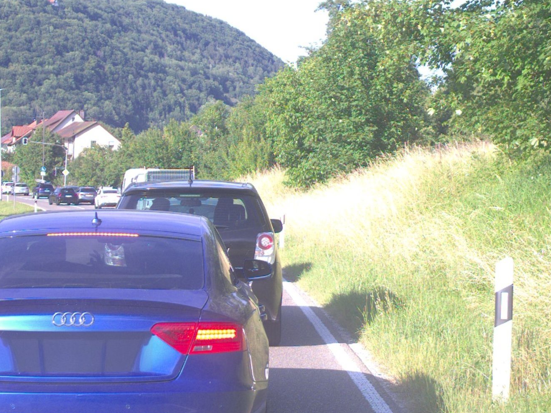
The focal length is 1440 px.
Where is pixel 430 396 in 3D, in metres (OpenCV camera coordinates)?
(1.13, 1.38, 10.53)

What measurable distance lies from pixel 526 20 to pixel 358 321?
8.86 m

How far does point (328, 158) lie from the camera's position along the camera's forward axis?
58233 millimetres

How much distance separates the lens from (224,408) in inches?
255

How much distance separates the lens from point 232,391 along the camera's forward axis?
21.4 ft

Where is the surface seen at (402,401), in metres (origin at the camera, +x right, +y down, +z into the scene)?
(0.94, 1.44, 10.70)

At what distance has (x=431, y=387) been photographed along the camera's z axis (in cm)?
1061

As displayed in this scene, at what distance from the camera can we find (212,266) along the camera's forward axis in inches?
264

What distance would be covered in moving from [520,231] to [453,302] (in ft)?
18.0

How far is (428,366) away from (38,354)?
533cm

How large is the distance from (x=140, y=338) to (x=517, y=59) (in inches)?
743

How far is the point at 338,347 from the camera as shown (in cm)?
1398

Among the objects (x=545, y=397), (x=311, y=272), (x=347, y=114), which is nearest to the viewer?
(x=545, y=397)

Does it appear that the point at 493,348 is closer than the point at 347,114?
Yes

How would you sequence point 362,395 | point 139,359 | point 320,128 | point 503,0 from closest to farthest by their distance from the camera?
point 139,359 < point 362,395 < point 503,0 < point 320,128

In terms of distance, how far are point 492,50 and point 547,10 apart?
318 centimetres

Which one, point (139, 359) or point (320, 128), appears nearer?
point (139, 359)

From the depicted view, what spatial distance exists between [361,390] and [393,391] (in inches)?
16.0

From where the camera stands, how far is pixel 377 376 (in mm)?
11960

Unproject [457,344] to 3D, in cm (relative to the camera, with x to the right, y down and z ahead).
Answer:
(155, 117, 1223)

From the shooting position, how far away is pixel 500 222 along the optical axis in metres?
25.1

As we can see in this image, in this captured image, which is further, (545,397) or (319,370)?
(319,370)

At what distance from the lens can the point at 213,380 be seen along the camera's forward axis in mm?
6528
